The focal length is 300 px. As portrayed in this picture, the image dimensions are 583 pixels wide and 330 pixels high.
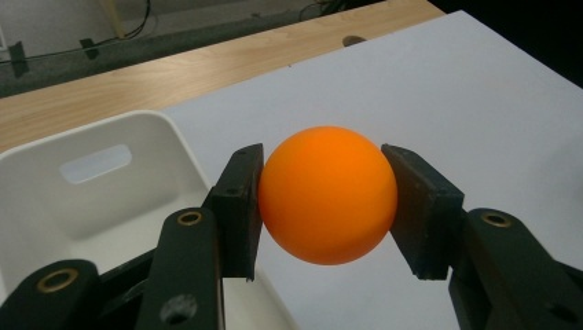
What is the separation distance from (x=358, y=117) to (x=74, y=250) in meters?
0.30

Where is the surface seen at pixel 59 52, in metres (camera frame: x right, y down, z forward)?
(-1.015, -0.492, 1.295)

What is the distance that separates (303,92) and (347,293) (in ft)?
0.75

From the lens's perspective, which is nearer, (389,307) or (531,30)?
(389,307)

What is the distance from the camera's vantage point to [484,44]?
1.617 ft

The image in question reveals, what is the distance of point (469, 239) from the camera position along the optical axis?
0.07 m

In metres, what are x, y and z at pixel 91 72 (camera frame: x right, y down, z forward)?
(-0.862, -0.401, 1.274)

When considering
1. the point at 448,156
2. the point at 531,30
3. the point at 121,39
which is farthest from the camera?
the point at 121,39

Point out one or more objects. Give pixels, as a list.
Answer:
- orange ball (327,193)

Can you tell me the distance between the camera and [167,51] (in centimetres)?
139.8

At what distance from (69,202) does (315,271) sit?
186mm

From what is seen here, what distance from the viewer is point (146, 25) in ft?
4.81

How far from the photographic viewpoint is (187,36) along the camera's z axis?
1.47 metres

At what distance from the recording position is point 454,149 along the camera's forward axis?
34.8cm

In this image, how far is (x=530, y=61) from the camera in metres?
0.48

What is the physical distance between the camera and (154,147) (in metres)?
0.21

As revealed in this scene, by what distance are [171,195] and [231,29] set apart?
1.51 metres

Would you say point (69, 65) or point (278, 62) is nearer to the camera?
point (278, 62)
